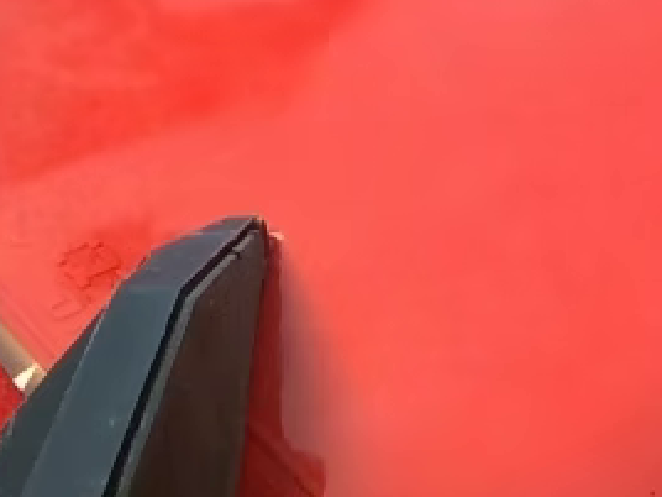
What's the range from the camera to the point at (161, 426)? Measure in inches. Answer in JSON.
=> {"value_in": 3.6}
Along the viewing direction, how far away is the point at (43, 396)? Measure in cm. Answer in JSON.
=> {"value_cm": 9.2}
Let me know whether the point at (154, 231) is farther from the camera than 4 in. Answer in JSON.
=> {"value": true}
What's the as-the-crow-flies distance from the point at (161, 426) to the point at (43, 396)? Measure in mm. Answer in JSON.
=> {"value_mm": 11}
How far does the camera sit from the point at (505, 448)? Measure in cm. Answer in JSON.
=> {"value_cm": 11.9}
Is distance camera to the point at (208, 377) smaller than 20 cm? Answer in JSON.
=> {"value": true}
